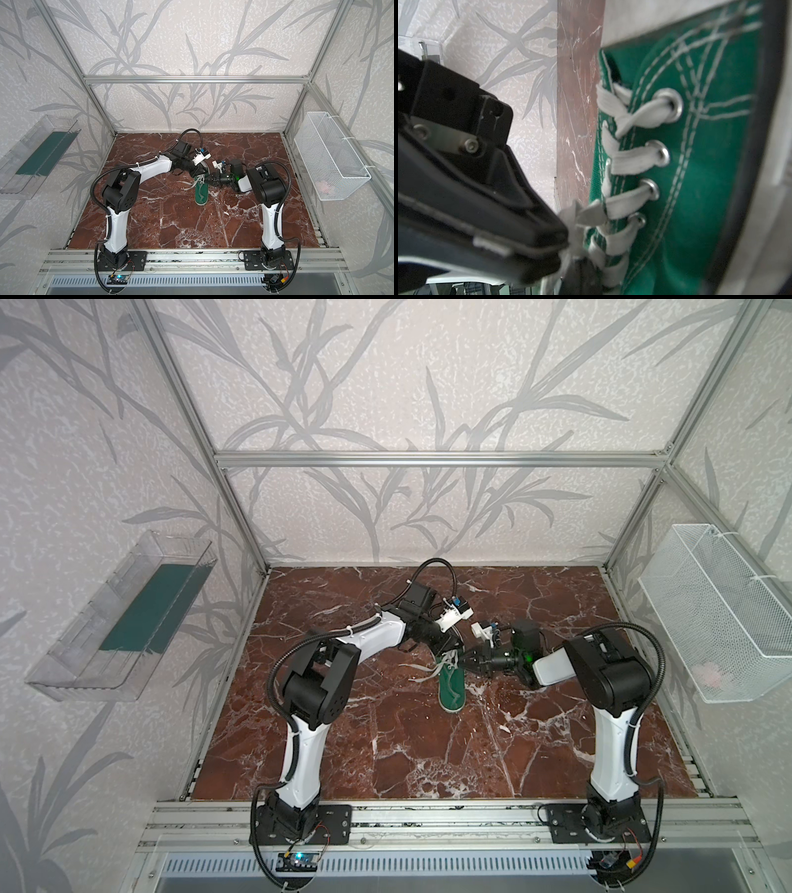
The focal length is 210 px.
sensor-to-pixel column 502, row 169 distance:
10 cm
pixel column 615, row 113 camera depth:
9 cm
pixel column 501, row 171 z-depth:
10 cm
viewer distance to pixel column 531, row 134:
72 cm
